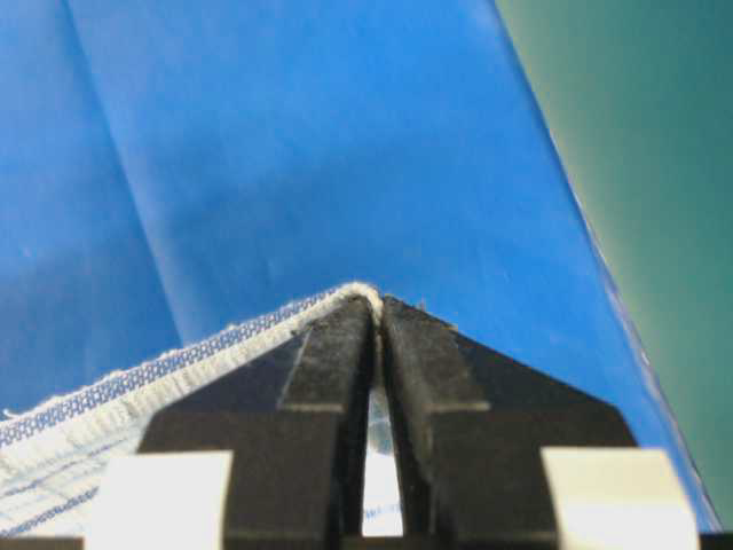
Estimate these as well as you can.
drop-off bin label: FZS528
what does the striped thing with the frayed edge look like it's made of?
woven fabric

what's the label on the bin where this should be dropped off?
FZS528

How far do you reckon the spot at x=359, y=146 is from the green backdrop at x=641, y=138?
121 mm

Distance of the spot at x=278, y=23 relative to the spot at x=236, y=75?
29 mm

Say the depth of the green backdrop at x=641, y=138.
313 mm

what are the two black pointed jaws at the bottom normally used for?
they're used for gripping and picking things up.

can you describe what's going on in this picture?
a black two-fingered gripper is pinching the edge of a piece of pale cloth with blue stripes. underneath is a smooth, slightly shiny blue surface with a crease in it. off to the right, past the blue edge, there's a blurry green area.

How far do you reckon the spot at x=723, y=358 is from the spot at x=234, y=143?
215 mm

